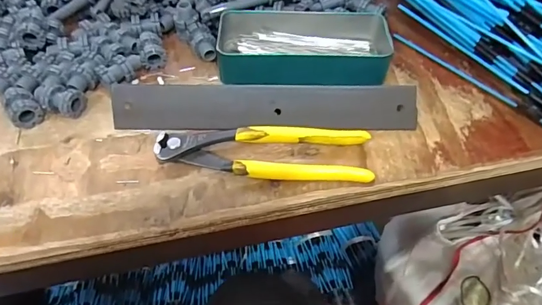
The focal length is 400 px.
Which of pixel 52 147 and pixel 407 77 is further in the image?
pixel 407 77

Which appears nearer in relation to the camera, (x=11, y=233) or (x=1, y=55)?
(x=11, y=233)

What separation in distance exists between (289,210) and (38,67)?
0.253 meters

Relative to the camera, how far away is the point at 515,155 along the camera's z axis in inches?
12.74

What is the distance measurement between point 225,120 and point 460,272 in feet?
1.459

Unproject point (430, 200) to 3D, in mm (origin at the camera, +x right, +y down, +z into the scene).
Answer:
(138, 42, 349)

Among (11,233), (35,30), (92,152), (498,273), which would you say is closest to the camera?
(11,233)

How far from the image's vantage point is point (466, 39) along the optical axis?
1.208 ft

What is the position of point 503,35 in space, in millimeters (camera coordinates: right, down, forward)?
(200, -101, 348)

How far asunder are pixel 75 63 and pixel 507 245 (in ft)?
1.806

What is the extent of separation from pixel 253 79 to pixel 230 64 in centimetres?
2.5

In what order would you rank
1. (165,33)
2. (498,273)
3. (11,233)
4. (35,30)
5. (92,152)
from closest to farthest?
1. (11,233)
2. (92,152)
3. (35,30)
4. (165,33)
5. (498,273)

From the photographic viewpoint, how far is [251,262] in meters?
0.898

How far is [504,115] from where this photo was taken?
0.351 m

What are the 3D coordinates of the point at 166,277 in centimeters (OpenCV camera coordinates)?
(-23.0, 27.6, 89.4)

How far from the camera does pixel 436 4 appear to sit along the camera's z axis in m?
0.384

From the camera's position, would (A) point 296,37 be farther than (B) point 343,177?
Yes

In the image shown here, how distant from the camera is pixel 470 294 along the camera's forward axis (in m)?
0.566

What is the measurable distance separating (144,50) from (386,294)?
1.933 ft

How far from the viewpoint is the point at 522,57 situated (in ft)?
1.106

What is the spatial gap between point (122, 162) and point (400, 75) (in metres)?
0.261

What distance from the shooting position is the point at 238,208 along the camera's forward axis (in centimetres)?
29.2

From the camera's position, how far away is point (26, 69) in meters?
0.353
